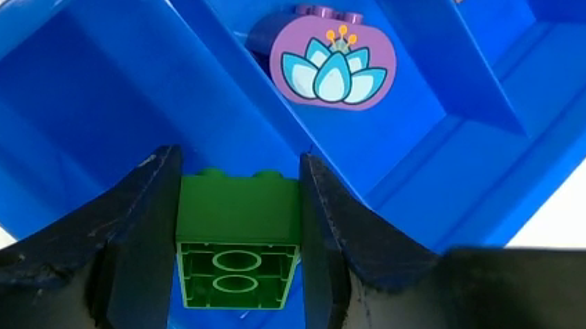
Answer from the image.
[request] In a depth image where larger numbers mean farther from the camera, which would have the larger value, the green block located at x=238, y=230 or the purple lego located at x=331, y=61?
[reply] the purple lego
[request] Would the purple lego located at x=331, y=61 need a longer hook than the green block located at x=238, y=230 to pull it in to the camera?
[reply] yes
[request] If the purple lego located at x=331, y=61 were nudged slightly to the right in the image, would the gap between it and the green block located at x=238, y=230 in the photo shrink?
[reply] no
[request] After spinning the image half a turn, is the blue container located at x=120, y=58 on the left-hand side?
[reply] no
